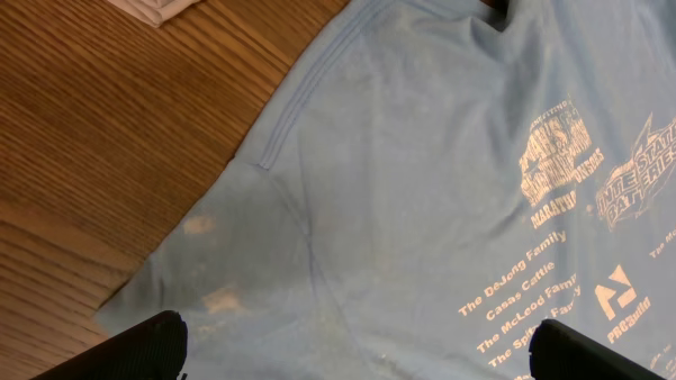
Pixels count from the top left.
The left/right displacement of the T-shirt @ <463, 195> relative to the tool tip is 0.08 metres to the right.
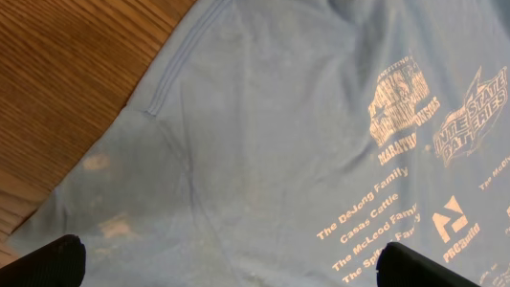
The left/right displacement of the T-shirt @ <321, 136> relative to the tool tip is 0.08 metres to the right.
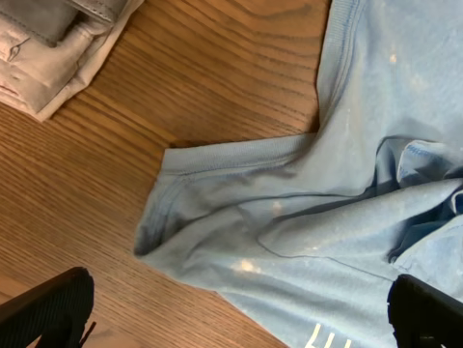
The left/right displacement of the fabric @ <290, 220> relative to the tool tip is 0.03 metres to the right.
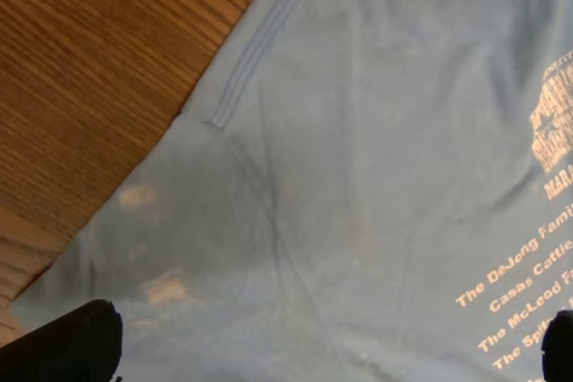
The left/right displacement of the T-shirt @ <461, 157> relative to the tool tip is 0.08 metres to the right.
